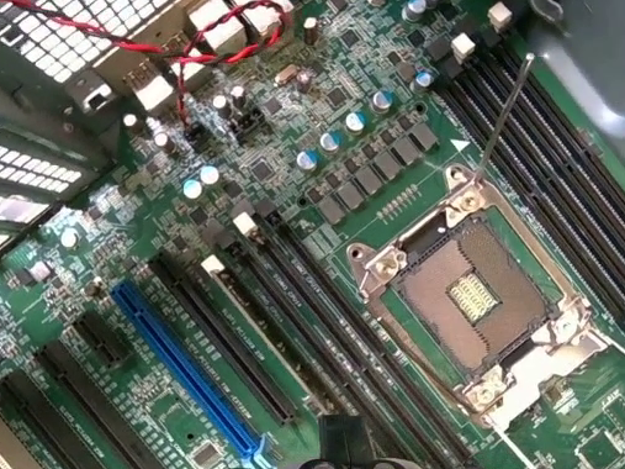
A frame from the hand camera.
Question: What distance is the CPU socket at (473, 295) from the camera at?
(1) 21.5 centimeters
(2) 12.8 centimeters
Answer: (1)

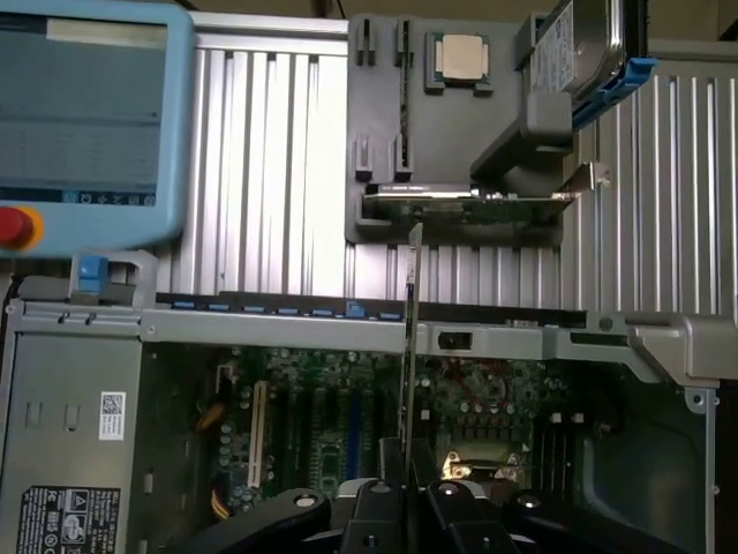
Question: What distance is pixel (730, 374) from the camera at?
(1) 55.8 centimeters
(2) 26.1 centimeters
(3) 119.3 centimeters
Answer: (2)

